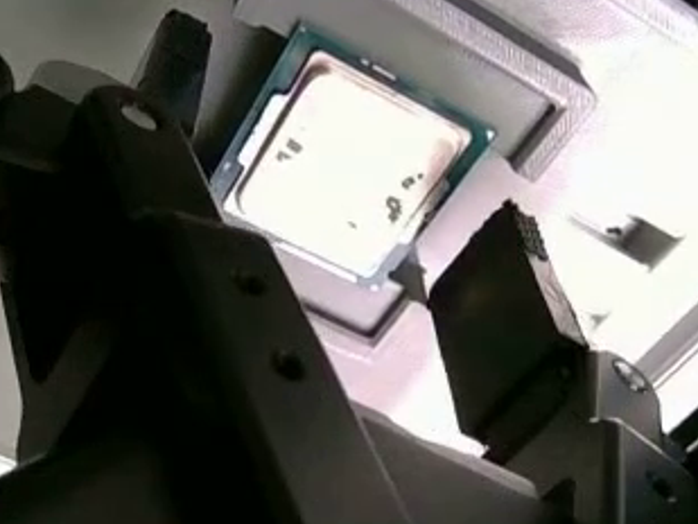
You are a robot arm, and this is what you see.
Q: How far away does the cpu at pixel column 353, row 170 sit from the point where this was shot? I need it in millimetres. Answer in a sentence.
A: The cpu at pixel column 353, row 170 appears at a camera distance of 151 millimetres.
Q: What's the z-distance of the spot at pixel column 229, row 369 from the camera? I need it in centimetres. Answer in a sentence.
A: From the lens, the spot at pixel column 229, row 369 is about 7.9 centimetres away.
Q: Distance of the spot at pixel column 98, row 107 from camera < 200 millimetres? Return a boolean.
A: true
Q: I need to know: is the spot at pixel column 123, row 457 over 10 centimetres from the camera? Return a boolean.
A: false
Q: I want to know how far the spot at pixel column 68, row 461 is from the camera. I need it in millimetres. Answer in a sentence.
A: The spot at pixel column 68, row 461 has a depth from the camera of 72 millimetres.
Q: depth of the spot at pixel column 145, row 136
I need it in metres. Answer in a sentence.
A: The distance from the camera to the spot at pixel column 145, row 136 is 0.110 metres.
